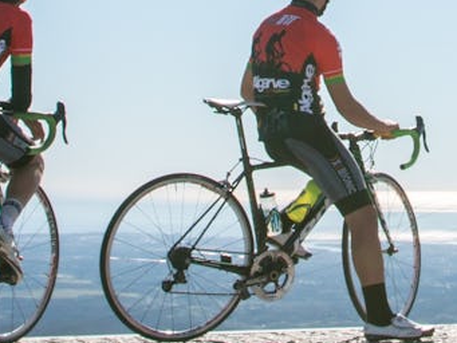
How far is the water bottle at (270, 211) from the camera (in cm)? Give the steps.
Endpoints: (266, 188), (276, 234)
True span ≈ 27.6 cm
Apparent span = sqrt((276 - 266)^2 + (234 - 188)^2) = 47 px
Focal length ≈ 1190 px
Depth = focal length * true span / apparent span = 1190 * 27.6 / 47 = 698.8 cm
